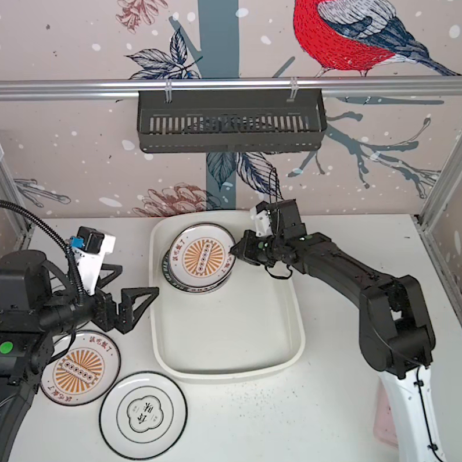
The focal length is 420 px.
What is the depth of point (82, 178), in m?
1.162
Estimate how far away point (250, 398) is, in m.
0.899
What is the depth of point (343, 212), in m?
1.261
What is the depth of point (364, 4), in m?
0.847
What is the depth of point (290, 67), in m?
0.945
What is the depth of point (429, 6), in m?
0.852
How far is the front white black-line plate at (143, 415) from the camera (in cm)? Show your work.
Real size ≈ 18.2 cm
Endpoints: (112, 384), (174, 446)
Size in the image = sqrt((174 - 112)^2 + (446 - 384)^2) = 88 px
Distance from the camera = focal length * real size / size in the image = 420 * 18.2 / 88 = 86.9 cm
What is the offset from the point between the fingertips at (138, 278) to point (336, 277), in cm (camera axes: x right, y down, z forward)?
33.1, -0.1, 1.0
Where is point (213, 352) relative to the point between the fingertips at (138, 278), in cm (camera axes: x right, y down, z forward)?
13.0, 17.9, 25.2
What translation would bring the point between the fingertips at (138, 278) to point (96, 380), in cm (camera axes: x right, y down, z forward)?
-12.7, 23.5, 22.1
